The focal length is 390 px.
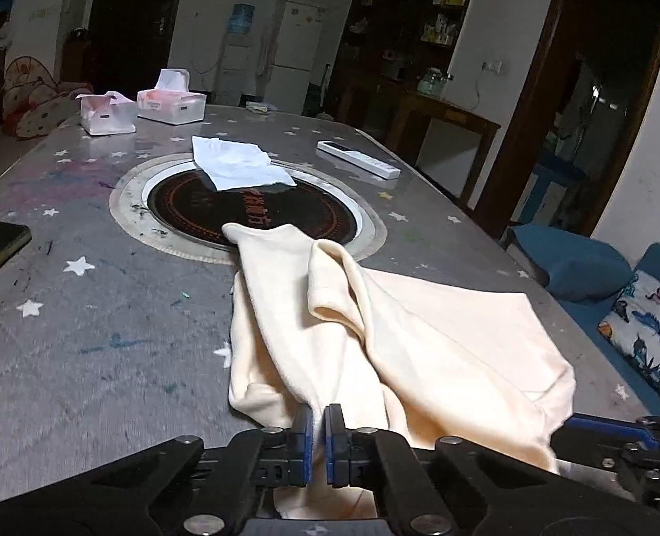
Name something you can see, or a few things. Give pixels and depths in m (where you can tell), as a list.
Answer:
- cream garment (421, 328)
- white remote (358, 158): 0.658 m
- folded white cloth (237, 163): 0.517 m
- round inset cooktop (253, 213): 0.411 m
- grey star-patterned table (54, 370): 0.176 m

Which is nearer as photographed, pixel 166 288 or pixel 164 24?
pixel 166 288

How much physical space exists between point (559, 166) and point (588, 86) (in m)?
1.090

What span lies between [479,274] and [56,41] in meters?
4.200

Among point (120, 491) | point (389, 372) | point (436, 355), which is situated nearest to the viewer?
point (120, 491)

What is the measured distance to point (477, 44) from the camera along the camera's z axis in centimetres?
240.8

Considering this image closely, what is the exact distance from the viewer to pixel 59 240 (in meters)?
0.281

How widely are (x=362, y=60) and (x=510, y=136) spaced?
8.114 feet

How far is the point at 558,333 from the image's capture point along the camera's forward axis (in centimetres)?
36.2

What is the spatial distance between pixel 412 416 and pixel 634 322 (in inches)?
54.90

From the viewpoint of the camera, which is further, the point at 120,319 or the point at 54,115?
the point at 54,115

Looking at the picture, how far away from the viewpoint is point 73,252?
0.894ft

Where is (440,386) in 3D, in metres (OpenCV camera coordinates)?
(0.061, 0.064, 0.200)

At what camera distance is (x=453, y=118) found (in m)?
2.165

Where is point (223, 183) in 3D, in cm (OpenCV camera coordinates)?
(-12.9, -10.5, 45.6)

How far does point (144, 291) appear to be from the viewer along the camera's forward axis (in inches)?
10.04

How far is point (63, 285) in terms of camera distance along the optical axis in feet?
0.775

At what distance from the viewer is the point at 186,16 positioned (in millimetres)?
3589
